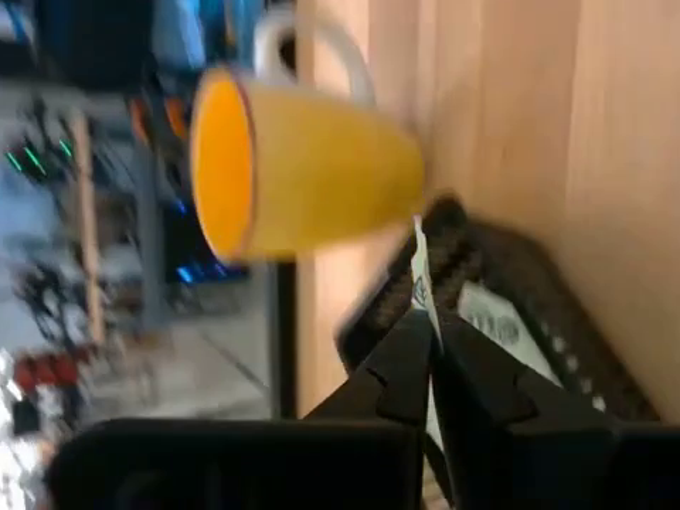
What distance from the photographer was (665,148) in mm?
143

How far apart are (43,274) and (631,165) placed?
3329 mm

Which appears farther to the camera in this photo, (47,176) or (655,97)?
(47,176)

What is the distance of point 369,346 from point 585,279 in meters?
0.108

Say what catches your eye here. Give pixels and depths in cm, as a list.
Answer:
- tray [539, 289]: 15.0 cm
- orange cup [301, 169]: 19.3 cm

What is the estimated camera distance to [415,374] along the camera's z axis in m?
0.073

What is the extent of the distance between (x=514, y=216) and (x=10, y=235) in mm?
3266

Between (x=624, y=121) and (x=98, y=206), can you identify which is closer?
(x=624, y=121)

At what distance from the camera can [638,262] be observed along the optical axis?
15.3cm

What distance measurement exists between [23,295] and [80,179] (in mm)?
856

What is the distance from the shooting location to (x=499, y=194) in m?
0.204

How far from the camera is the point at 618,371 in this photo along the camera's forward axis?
15.1 centimetres

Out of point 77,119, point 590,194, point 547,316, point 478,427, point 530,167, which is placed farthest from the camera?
point 77,119

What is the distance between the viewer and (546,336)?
0.131m

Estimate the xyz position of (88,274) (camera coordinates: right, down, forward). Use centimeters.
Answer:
(-140.5, 10.9, 269.9)

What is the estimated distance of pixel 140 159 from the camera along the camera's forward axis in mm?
2426

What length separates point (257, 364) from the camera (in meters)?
2.763

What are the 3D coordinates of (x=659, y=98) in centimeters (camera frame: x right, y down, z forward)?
(10.7, -5.3, 14.4)
